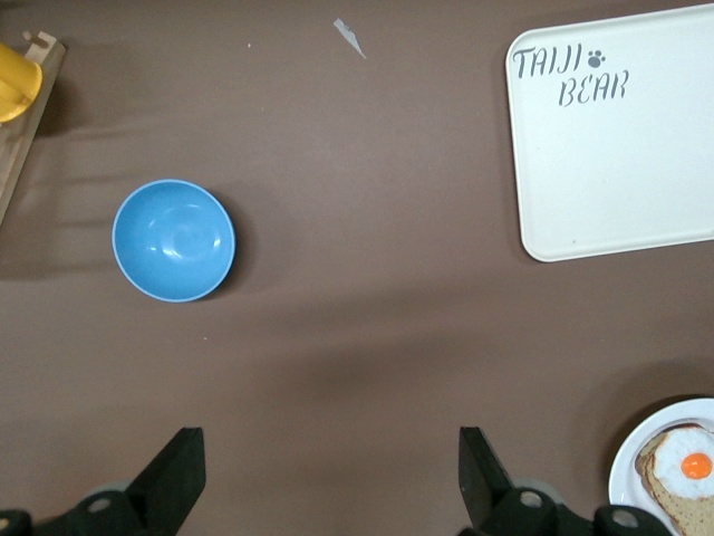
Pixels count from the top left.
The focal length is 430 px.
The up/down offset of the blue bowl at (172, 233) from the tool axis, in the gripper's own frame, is 7.8 cm up.
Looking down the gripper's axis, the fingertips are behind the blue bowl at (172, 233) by 35.5 cm.
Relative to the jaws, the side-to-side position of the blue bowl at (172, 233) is 21.4 cm to the left.
